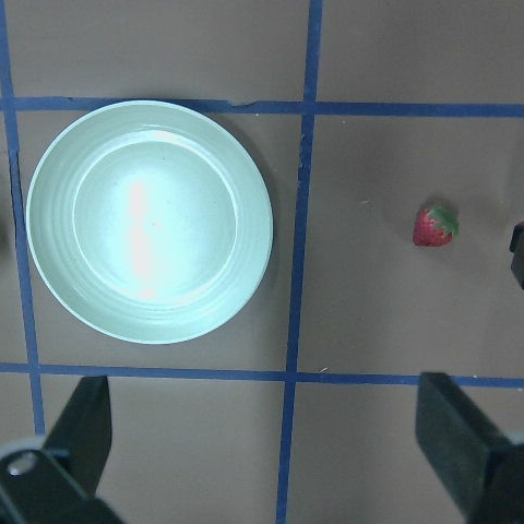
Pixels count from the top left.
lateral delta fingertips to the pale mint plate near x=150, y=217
Left by 0.080 m

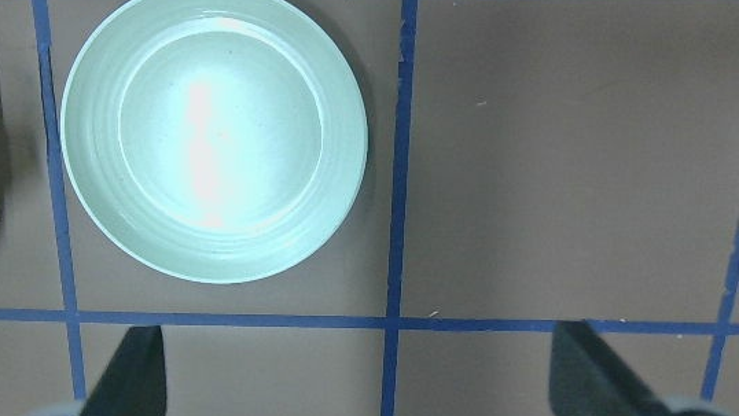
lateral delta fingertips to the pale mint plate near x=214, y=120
Left by 0.081 m

